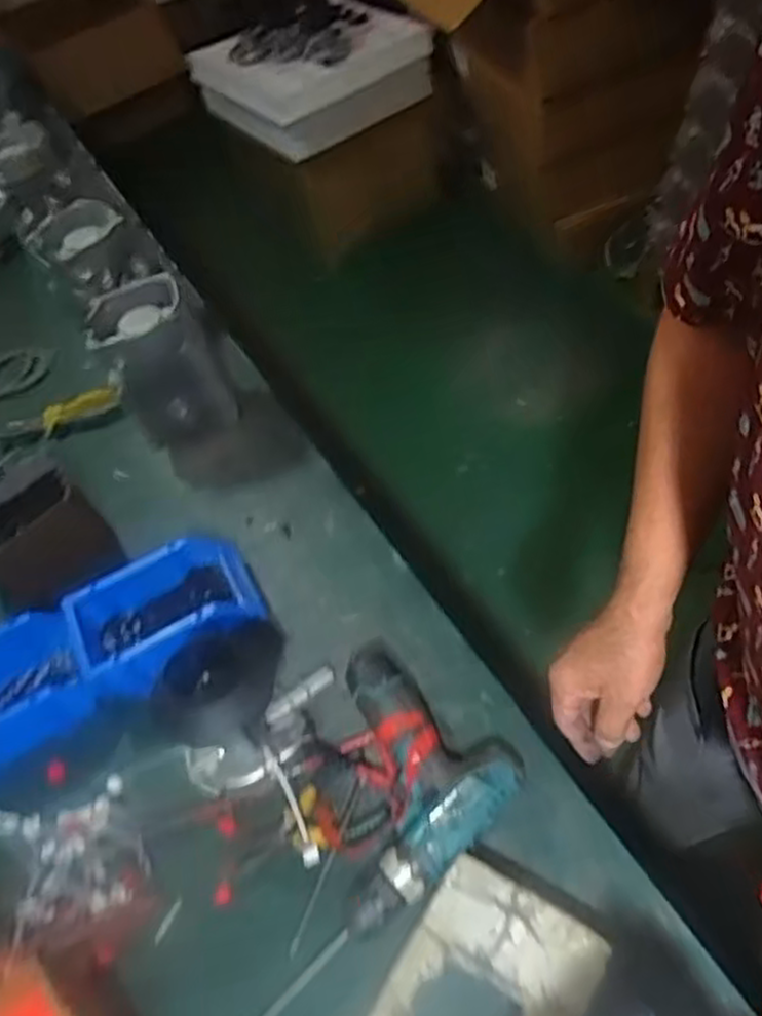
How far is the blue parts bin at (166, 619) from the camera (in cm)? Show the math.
Opposite edges: (81, 667), (250, 569)
Physical span ≈ 21.3 cm
Span in the image = sqrt((250 - 81)^2 + (667 - 569)^2) = 195 px
Focal length ≈ 760 px
Distance from the camera = focal length * physical span / span in the image = 760 * 21.3 / 195 = 83.0 cm
